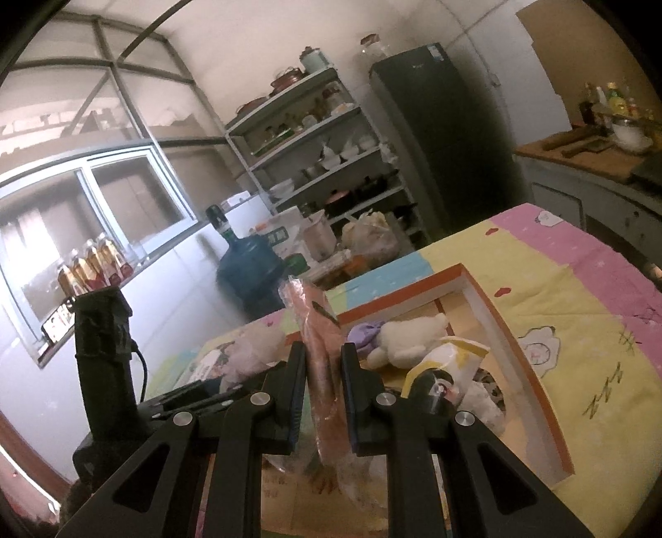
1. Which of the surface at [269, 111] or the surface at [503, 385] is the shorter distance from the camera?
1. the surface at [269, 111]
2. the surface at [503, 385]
2.
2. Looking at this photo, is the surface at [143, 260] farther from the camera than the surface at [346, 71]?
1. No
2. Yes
1.
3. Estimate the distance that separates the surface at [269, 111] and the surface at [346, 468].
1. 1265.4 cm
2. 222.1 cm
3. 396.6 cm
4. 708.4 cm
2.
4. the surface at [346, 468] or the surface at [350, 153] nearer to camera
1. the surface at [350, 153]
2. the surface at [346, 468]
2.
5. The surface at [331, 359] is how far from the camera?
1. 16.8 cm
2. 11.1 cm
2.
